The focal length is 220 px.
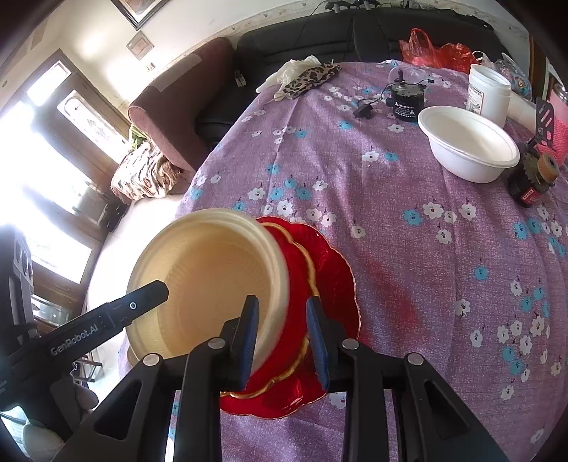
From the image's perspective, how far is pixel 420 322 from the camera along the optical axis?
0.169m

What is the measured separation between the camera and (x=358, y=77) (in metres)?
0.374

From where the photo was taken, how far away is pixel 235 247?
163 millimetres

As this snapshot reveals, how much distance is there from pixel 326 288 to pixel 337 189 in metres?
0.146

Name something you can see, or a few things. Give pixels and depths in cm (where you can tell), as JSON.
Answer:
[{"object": "sofa", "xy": [355, 32]}, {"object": "small black motor", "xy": [405, 101], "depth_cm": 24.6}]

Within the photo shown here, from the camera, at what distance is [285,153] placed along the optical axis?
13.04 inches

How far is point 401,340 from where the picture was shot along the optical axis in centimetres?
17.0

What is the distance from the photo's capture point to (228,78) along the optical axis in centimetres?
120.6

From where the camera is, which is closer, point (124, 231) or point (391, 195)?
point (391, 195)

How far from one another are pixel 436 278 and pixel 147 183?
6.643ft

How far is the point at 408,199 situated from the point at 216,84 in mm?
1530

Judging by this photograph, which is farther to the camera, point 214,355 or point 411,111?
point 411,111

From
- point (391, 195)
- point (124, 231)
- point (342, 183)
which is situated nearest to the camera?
point (391, 195)

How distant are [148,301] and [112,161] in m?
3.185

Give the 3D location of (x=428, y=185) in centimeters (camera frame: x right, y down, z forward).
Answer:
(18.6, -7.6, 22.1)

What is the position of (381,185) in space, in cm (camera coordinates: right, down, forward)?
(12.7, -7.6, 24.8)

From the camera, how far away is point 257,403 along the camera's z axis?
150 millimetres

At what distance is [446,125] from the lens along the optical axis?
209 mm
